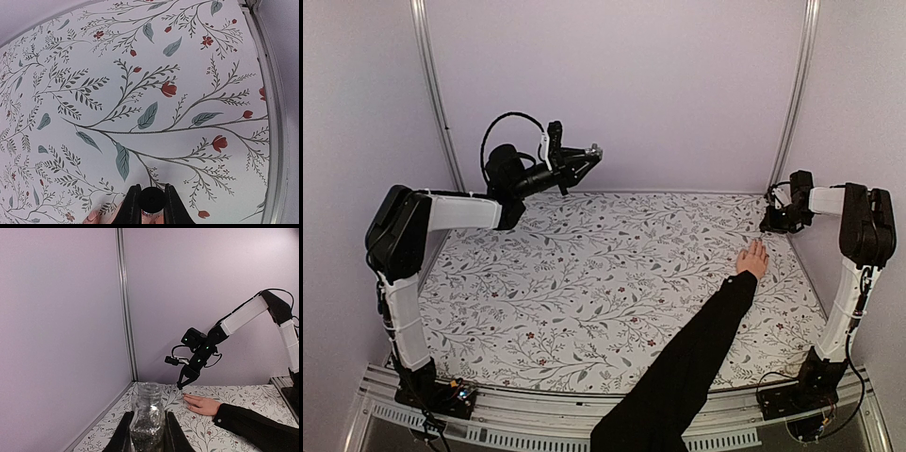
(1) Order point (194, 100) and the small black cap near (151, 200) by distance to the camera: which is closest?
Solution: Of point (194, 100) and the small black cap near (151, 200), nearest the camera position is the small black cap near (151, 200).
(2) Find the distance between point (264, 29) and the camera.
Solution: The camera's distance to point (264, 29) comes out to 19.8 centimetres.
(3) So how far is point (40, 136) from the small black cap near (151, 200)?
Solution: From point (40, 136) to the small black cap near (151, 200) it is 19.3 centimetres.
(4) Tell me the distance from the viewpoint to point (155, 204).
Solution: Seen from the camera, point (155, 204) lies at a depth of 7.2 centimetres.
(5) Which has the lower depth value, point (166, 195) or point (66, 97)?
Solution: Between point (66, 97) and point (166, 195), the nearer to the camera turns out to be point (166, 195).
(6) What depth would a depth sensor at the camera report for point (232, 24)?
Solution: Point (232, 24) has a depth from the camera of 16.0 centimetres.
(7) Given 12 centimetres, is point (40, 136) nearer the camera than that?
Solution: no
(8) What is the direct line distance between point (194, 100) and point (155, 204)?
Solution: The straight-line distance between point (194, 100) and point (155, 204) is 10.9 centimetres.
